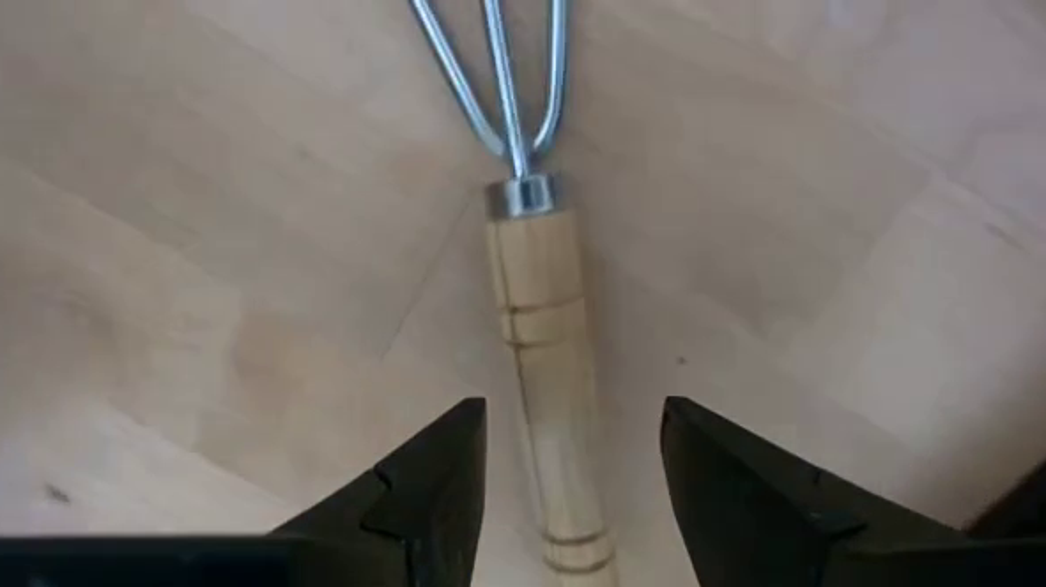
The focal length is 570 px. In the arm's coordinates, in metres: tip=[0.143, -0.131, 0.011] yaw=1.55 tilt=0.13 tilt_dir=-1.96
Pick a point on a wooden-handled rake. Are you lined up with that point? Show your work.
Wooden-handled rake: at (540, 389)
Where the gripper would land: (571, 391)
Offset right in the picture ≈ -0.007 m
Offset up in the picture ≈ 0.000 m
Picture right, in the arm's axes = (cos(yaw), sin(yaw)) = (cos(1.55), sin(1.55)) = (0.021, 1.000)
Picture up, in the arm's axes = (-sin(yaw), cos(yaw)) = (-1.000, 0.021)
Move = offset right * picture right + offset up * picture up = -0.007 * (0.021, 1.000) + 0.000 * (-1.000, 0.021) = (0.000, -0.007) m
Goal = tip + move = (0.143, -0.131) + (0.000, -0.007) = (0.143, -0.138) m
Length of the move = sqrt(0.000^2 + (-0.007)^2) = 0.007 m
Lined up (within 0.02 m)? 0.007 < 0.02, so yes
